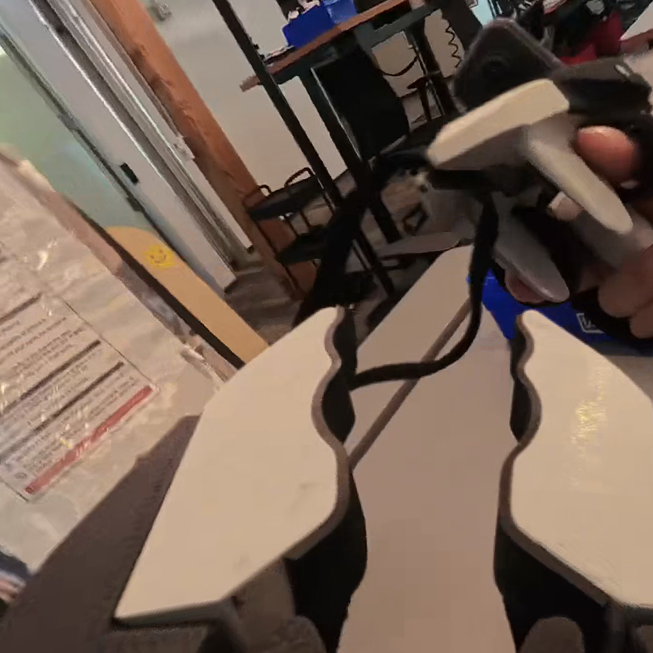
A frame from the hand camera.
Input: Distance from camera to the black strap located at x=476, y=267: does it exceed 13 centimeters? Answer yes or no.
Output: yes
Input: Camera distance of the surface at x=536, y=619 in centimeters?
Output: 6.7 centimeters
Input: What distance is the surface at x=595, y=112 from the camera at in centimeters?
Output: 16.9 centimeters
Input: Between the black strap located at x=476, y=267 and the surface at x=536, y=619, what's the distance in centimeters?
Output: 13.5 centimeters
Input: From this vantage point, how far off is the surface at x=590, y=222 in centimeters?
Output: 20.4 centimeters
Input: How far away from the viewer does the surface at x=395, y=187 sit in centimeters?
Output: 460.8 centimeters
